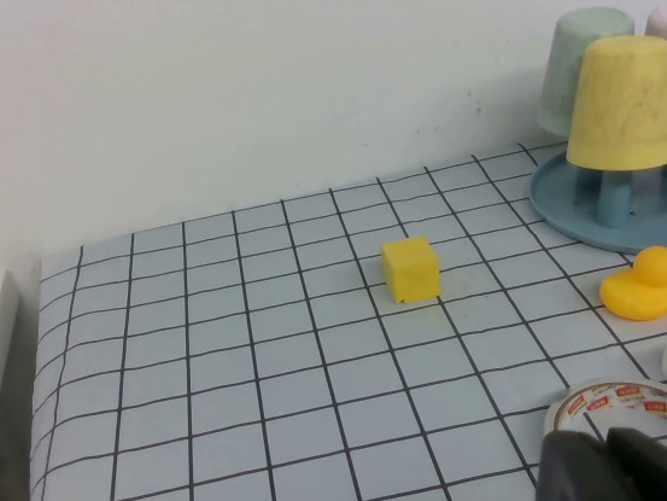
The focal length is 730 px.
Side to side, the width of the yellow block at pixel (411,268) is about 4.1cm.
Relative to the camera, the yellow block at pixel (411,268) sits at a depth of 53.1cm.
